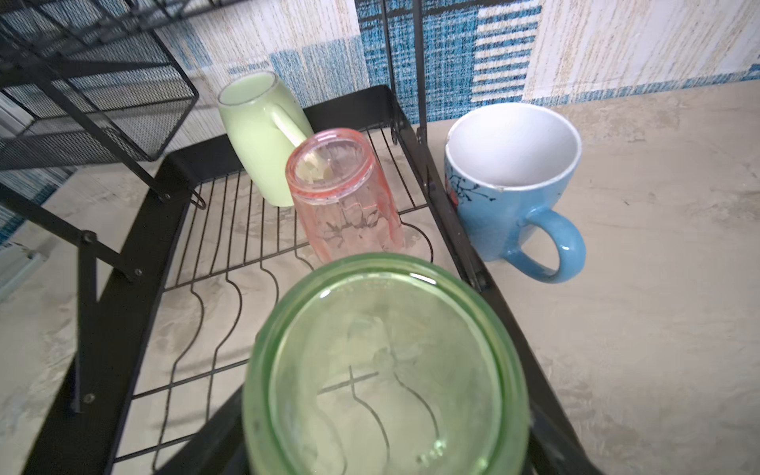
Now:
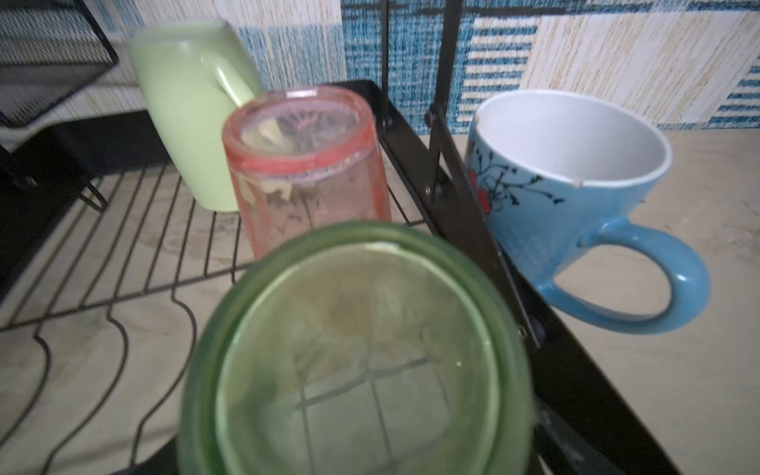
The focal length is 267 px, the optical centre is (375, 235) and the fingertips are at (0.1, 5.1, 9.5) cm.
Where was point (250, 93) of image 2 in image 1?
[295, 127]
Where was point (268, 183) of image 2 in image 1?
[314, 203]
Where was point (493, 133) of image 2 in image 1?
[456, 150]
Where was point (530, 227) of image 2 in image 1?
[482, 214]
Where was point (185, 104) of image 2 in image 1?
[256, 141]
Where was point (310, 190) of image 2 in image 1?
[337, 204]
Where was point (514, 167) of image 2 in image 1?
[463, 178]
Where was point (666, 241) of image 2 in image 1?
[563, 224]
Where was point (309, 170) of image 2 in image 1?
[336, 194]
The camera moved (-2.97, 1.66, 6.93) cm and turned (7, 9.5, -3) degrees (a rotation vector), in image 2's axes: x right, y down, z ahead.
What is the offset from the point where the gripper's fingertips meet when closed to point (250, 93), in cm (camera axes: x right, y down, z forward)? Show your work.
In image 1: (295, 127)
Lens distortion: small
Without the rotation = (295, 127) rotated by (-7, -9.5, 3) degrees = (254, 153)
Disparity in y = 153 - 93 = 60 px
Pixels from centre = 153 - 235 = -82 px
Depth = (focal length × move down - pixels from centre × move ahead) / disparity = (267 × 1.66 - (-82) × 6.93) / 60 = (443.22 - (-568.26)) / 60 = 1011.48 / 60 = 16.9 cm
Right of the camera ≈ -7.9 cm
Down from the camera ≈ -8.3 cm
From the fingertips = (right, down, depth) - fingertips = (-7.9, -8.3, 16.9) - (0.1, 5.1, 9.5) = (-8.0, -13.4, 7.4) cm
Between the fingers? no
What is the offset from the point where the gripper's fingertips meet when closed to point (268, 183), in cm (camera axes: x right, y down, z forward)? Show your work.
In image 1: (314, 203)
Lens distortion: small
Without the rotation = (314, 203) rotated by (-7, -9.5, 3) degrees = (267, 231)
Disparity in y = 231 - 183 = 48 px
Pixels from centre = 231 - 235 = -4 px
Depth = (focal length × move down - pixels from centre × move ahead) / disparity = (267 × 1.66 - (-4) × 6.93) / 48 = (443.22 - (-27.72)) / 48 = 470.94 / 48 = 9.8 cm
Right of the camera = (x - centre x) × depth / focal length = (268 - 375) × 9.8 / 267 = -3.9 cm
Down from the camera = (y - centre y) × depth / focal length = (183 - 235) × 9.8 / 267 = -1.9 cm
From the fingertips = (right, down, depth) - fingertips = (-3.9, -1.9, 9.8) - (0.1, 5.1, 9.5) = (-4.0, -7.0, 0.3) cm
Between the fingers? no
